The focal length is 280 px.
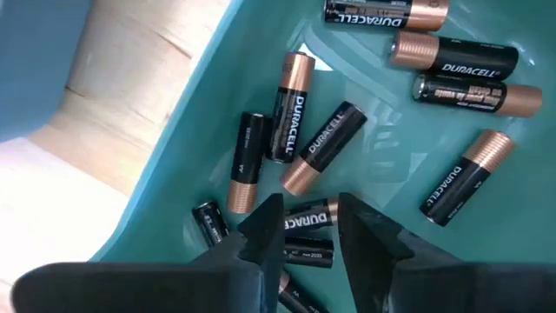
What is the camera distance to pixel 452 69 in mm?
113

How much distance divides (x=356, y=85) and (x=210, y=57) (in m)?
0.069

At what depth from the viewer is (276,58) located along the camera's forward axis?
4.98 inches

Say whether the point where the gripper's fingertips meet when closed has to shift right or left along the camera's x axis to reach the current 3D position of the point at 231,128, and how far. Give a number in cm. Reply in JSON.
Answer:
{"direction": "left", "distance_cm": 3.4}

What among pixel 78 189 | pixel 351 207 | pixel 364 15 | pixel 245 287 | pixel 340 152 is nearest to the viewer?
pixel 245 287

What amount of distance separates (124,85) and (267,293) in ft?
0.416

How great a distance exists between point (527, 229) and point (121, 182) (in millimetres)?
204

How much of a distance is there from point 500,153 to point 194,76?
0.127 metres

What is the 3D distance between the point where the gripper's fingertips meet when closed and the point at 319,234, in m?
0.042

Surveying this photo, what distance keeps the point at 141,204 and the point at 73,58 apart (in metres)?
0.088

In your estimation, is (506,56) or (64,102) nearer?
(506,56)

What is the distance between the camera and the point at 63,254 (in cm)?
17.1

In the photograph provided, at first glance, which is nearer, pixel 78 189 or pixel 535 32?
pixel 535 32

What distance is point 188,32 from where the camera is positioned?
0.134 metres

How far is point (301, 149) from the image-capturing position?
0.136 m

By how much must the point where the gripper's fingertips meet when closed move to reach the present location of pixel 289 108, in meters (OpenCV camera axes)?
(-0.007, -0.041, 0.013)

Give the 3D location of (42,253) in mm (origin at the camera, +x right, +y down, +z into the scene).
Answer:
(-147, 57, 172)

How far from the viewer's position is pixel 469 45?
0.363 feet

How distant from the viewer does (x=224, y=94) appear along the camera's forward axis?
0.114 m

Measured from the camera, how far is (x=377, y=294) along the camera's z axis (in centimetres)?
6.9

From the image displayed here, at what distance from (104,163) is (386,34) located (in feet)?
0.512

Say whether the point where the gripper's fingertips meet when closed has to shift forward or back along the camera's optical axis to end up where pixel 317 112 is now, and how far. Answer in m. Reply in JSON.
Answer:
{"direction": "forward", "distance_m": 0.023}

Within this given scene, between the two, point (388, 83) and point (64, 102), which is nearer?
point (388, 83)

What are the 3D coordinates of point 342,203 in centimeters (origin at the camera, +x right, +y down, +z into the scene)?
(2.1, 1.5, 9.7)

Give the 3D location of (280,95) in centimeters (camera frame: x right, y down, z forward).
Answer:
(0.0, -2.8, 12.2)

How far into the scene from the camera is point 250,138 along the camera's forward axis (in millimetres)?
127

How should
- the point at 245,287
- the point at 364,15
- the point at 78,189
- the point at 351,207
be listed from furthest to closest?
1. the point at 78,189
2. the point at 364,15
3. the point at 351,207
4. the point at 245,287
